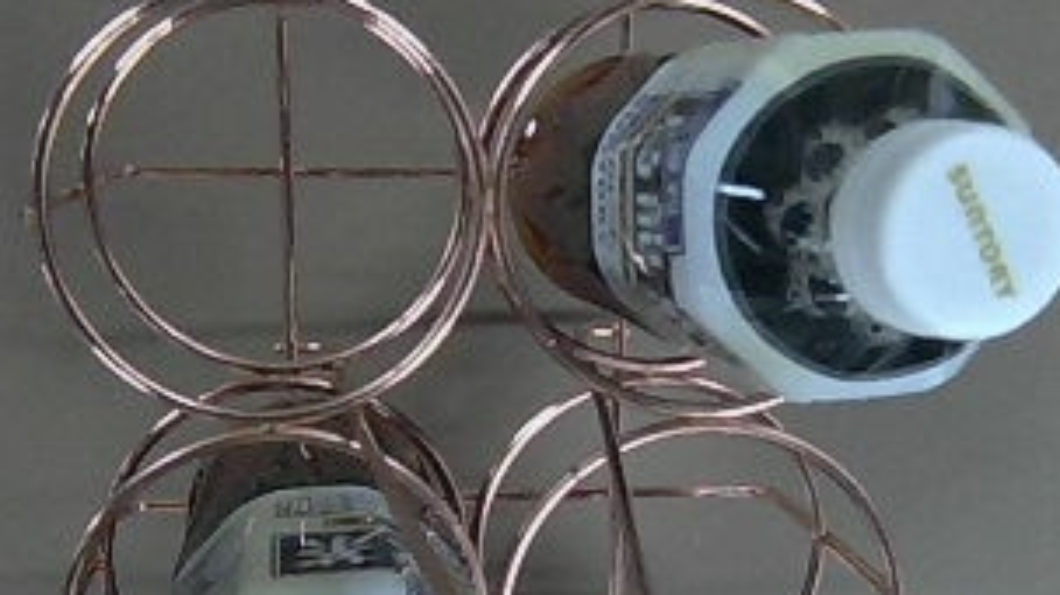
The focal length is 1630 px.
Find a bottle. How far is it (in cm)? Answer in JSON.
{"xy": [830, 211], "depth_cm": 26.9}
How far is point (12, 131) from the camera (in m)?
0.483
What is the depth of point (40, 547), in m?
0.508
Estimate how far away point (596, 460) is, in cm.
49.6
